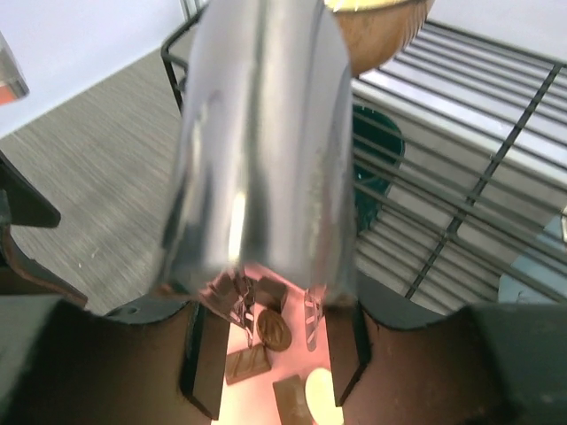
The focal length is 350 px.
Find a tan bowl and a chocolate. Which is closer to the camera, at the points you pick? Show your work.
Tan bowl: pixel (376, 31), depth: about 18.3 cm
Chocolate: pixel (246, 363), depth: about 26.0 cm
Depths: 18.3 < 26.0
Closer to the camera: tan bowl
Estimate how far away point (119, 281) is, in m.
0.32
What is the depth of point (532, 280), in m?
0.16
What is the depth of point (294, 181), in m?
0.07
